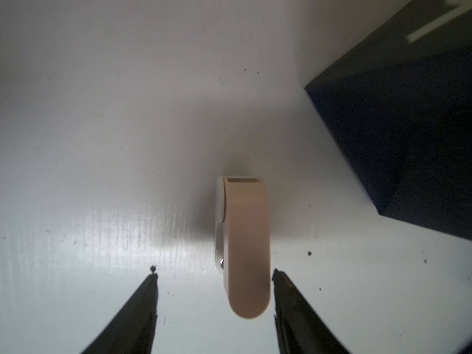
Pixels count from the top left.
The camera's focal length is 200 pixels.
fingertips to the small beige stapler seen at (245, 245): 2.4 centimeters
